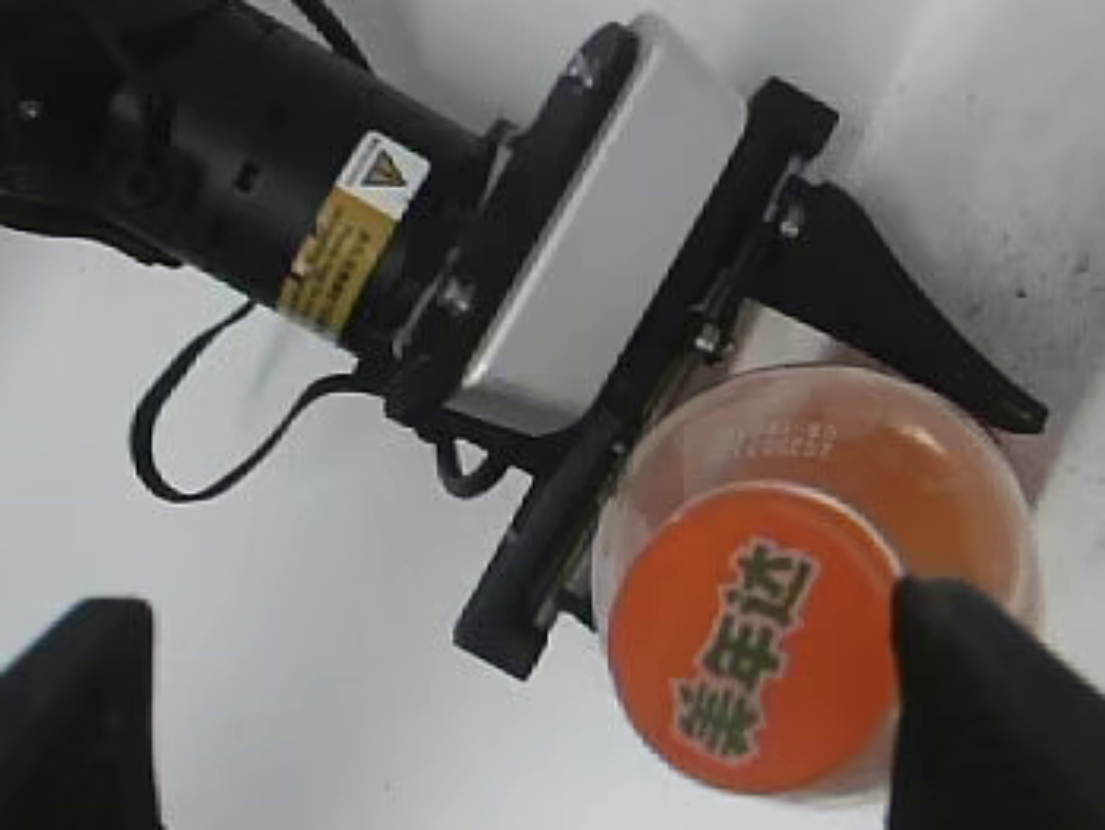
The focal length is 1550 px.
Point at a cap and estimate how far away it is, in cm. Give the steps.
Position in the image: (755, 670)
Edges: (747, 790), (755, 486)
Apparent size = sqrt((755 - 747)**2 + (790 - 486)**2) = 304 px
Real size ~ 2.9 cm
Depth = focal length * real size / apparent size = 1550 * 2.9 / 304 = 14.8 cm
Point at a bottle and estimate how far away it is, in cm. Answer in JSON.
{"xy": [761, 530], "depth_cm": 15.0}
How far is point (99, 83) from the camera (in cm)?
31.2
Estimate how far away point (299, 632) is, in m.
0.429
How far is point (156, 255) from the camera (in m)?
0.344
